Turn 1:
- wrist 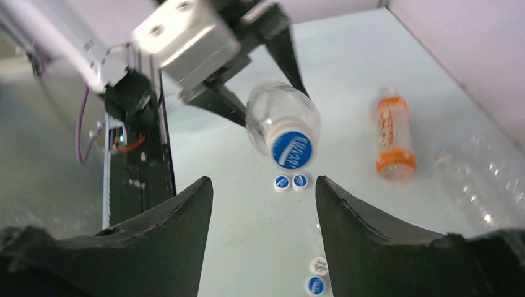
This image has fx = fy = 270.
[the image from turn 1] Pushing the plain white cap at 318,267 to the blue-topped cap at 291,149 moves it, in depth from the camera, closer
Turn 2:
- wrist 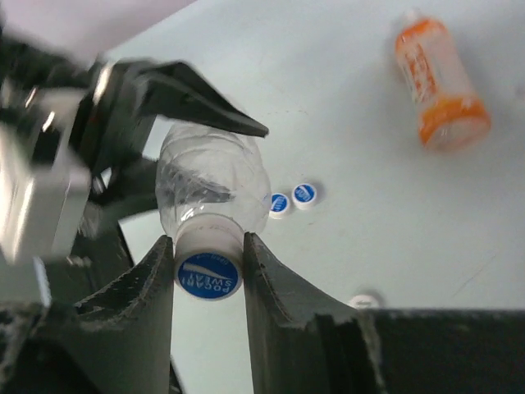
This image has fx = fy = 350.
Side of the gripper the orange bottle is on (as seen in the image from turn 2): right
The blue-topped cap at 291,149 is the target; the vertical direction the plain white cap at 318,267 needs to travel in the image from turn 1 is up.
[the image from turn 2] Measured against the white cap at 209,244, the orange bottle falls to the right in the image.
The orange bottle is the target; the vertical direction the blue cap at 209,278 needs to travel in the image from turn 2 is up.
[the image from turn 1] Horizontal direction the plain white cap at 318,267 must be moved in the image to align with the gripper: left.
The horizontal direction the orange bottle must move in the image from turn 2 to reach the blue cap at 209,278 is left.
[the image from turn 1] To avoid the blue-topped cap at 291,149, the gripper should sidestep left.
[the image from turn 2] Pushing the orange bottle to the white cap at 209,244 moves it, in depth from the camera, closer
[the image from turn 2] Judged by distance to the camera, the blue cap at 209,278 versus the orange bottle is closer.
